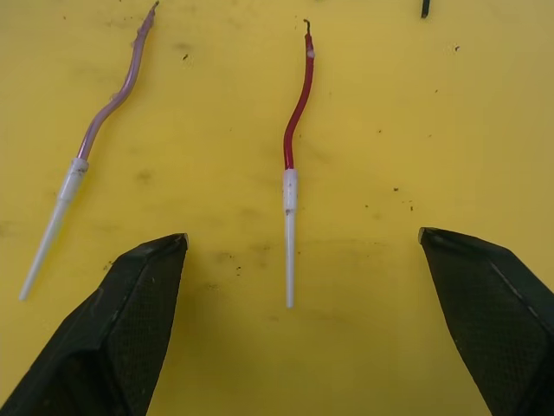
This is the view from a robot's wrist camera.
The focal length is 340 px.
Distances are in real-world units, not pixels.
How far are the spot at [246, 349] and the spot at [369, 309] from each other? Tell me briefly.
Roughly 0.039 m.
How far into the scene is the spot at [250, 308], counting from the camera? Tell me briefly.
0.100 m from the camera.
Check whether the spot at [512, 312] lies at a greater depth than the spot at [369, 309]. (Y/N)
N
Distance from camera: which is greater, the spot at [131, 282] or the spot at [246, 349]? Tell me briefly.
It would be the spot at [246, 349].
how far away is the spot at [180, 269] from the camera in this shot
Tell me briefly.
I'd say 0.096 m.
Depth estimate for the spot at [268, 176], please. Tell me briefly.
Roughly 0.118 m.
